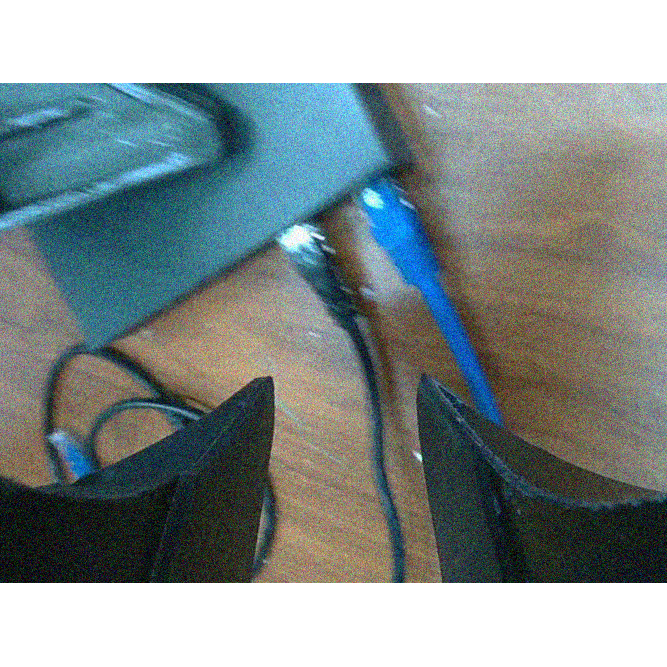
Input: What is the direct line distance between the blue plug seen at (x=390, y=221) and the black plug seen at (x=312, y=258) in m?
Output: 0.031 m.
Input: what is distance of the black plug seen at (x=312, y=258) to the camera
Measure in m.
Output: 0.161 m.
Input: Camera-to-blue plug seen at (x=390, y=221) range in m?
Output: 0.144 m.
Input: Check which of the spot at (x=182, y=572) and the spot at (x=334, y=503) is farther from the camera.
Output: The spot at (x=334, y=503).
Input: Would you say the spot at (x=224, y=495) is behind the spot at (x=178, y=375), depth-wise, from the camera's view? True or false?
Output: False.
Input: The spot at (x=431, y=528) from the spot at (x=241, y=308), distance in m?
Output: 0.117 m.
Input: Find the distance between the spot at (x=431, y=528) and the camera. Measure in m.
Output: 0.192 m.
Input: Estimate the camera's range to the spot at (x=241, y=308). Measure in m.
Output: 0.201 m.
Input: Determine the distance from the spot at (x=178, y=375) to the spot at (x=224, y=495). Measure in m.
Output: 0.151 m.
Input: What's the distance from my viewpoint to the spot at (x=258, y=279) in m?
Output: 0.193 m.
